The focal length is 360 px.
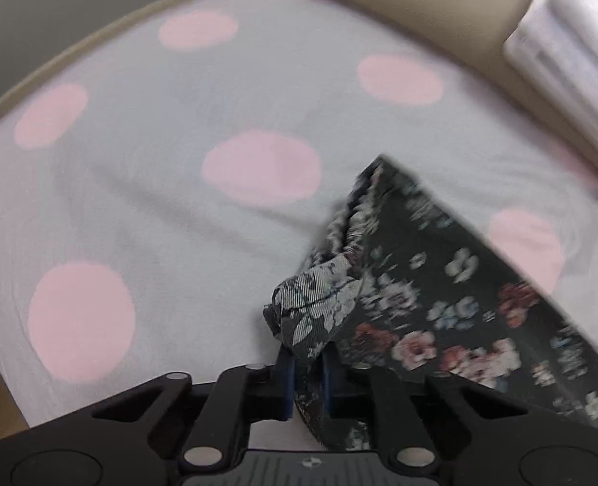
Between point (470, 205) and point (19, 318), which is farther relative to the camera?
point (470, 205)

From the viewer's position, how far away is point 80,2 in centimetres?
73.7

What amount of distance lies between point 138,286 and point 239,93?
0.152 m

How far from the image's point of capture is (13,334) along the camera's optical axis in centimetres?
16.6

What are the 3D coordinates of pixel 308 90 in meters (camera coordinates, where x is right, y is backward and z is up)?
(0.006, -0.253, 0.114)

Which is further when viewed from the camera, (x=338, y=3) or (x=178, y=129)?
(x=338, y=3)

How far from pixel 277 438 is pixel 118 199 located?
0.167m

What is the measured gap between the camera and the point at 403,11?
0.920 feet

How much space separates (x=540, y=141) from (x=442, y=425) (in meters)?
0.297

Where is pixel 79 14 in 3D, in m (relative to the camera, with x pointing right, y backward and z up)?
(-0.645, -0.756, 0.677)

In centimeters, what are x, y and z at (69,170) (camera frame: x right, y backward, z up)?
(-15.8, -21.0, 5.1)

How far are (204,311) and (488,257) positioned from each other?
0.163 metres

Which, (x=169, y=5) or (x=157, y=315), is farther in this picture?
(x=169, y=5)

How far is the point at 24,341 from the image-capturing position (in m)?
0.166

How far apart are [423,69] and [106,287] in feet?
0.972

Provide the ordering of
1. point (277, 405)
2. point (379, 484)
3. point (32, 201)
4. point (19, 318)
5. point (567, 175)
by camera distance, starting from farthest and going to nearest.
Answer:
point (567, 175), point (32, 201), point (19, 318), point (277, 405), point (379, 484)

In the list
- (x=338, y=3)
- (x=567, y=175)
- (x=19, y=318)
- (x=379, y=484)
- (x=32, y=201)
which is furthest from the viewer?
(x=338, y=3)

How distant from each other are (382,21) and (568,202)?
244 millimetres

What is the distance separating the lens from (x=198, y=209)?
8.18 inches

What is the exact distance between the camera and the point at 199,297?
7.43 inches

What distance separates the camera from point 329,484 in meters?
0.051

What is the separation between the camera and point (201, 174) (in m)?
0.217

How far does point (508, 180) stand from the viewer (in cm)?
24.0
